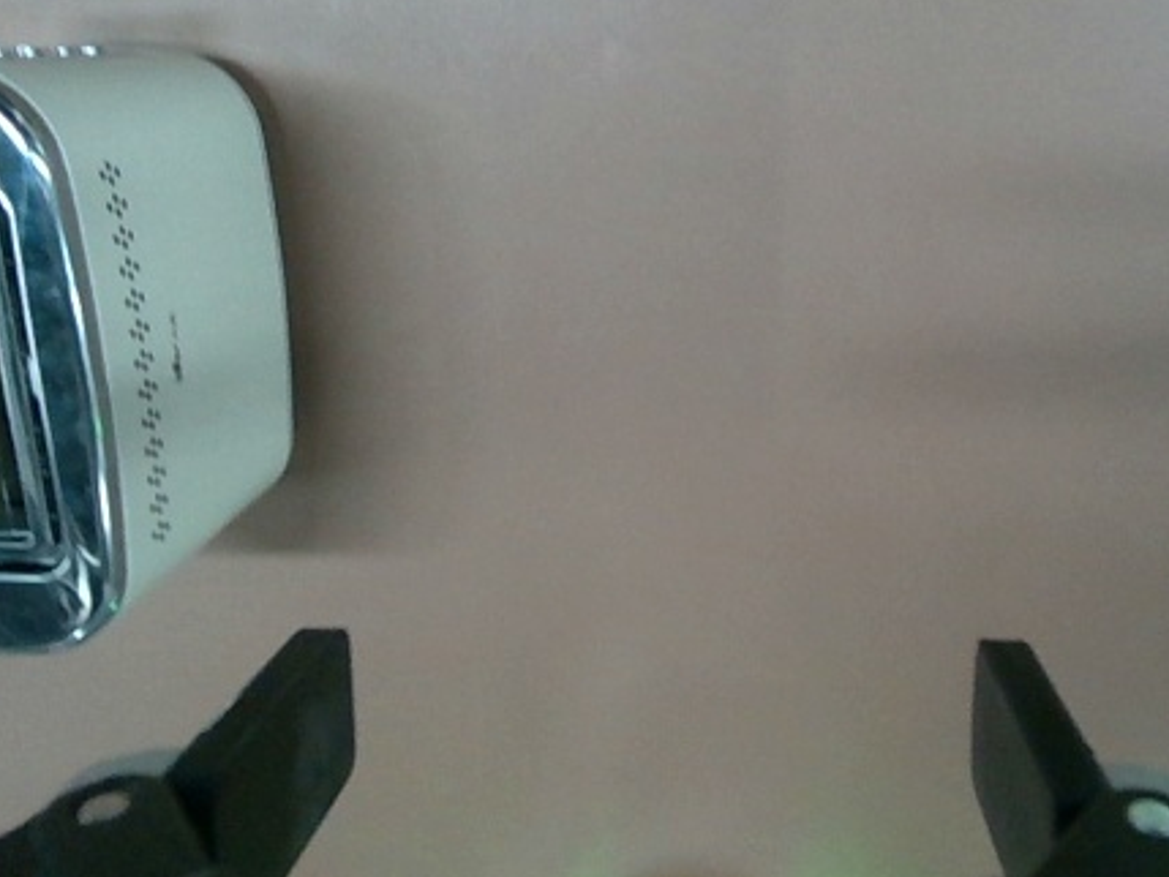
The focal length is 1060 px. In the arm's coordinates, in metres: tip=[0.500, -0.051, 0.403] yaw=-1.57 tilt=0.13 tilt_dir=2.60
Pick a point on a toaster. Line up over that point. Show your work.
Toaster: pixel (72, 369)
Spot straight below the gripper: (764, 260)
Gap right in the image ≈ -0.264 m
Gap up in the image ≈ -0.011 m
Image right, in the arm's axes = (cos(yaw), sin(yaw)) = (cos(-1.57), sin(-1.57)) = (0.001, -1.000)
Image up, in the arm's axes = (-sin(yaw), cos(yaw)) = (1.000, 0.001)
Move = gap right · image right + gap up · image up = -0.264 · (0.001, -1.000) + (-0.011) · (1.000, 0.001) = (-0.011, 0.264) m
Goal = tip + move = (0.500, -0.051) + (-0.011, 0.264) = (0.489, 0.213) m
Length of the move = √((-0.011)² + 0.264²) = 0.264 m
Lined up before the move (within 0.02 m)? 0.264 ≥ 0.02, so no
